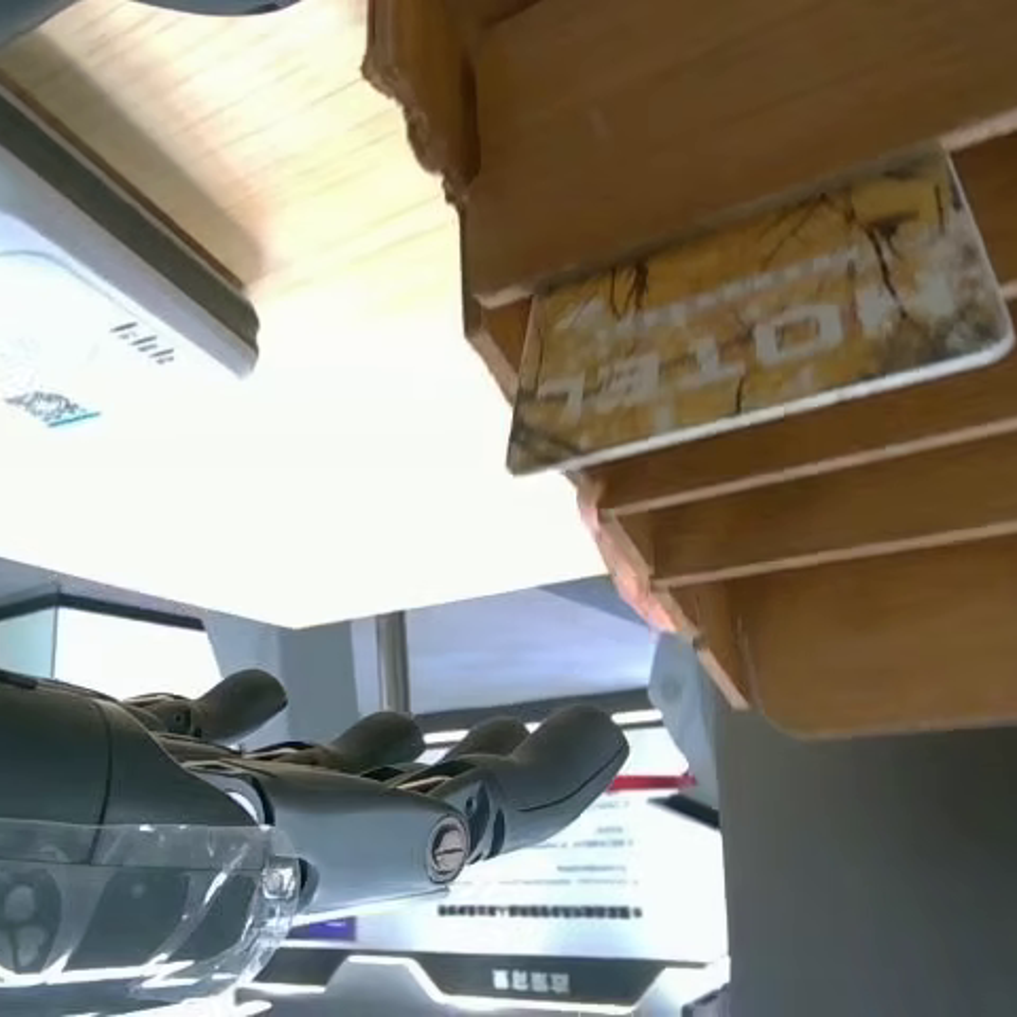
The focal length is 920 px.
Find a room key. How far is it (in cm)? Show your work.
Pixel: (763, 312)
Opposite edges: (517, 371), (984, 250)
Apparent size = √((984 - 517)² + (371 - 250)²) = 482 px
Actual size ≈ 5.2 cm
Depth = focal length × actual size / apparent size = 920 × 5.2 / 482 = 9.9 cm
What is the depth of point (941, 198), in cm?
9.7
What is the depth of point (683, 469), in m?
0.16
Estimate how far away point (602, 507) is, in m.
0.17
